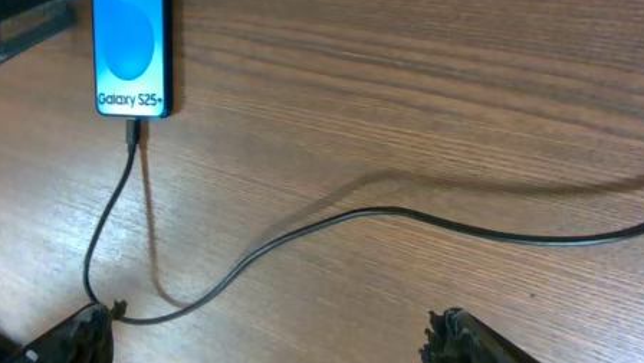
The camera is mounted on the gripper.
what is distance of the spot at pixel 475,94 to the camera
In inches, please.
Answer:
The camera is 9.9 in from the spot at pixel 475,94.
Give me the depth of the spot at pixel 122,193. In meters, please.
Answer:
Somewhere near 0.364 m.
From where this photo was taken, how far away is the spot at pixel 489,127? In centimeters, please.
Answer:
About 25.3 cm.
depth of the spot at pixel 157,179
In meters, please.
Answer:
That's 0.347 m.
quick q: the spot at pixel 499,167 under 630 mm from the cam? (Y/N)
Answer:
Y
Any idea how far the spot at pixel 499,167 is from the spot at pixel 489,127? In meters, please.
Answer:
They're about 0.022 m apart.
